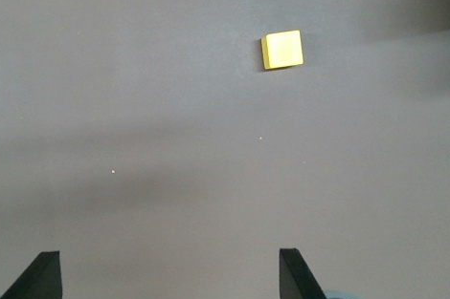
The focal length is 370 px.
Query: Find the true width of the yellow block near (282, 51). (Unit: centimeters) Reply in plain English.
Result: Close to 6 cm.
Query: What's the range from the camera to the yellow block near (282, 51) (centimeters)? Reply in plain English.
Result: Its depth is about 54 cm.
